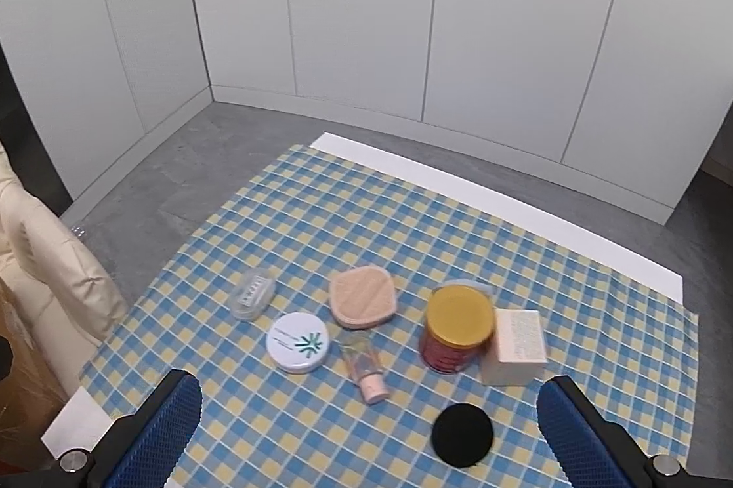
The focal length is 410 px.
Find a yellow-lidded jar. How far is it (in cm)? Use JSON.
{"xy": [457, 321], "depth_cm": 30.8}
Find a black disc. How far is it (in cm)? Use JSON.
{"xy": [461, 434], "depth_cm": 30.1}
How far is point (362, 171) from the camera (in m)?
0.52
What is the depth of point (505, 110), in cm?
109.9
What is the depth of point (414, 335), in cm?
36.8
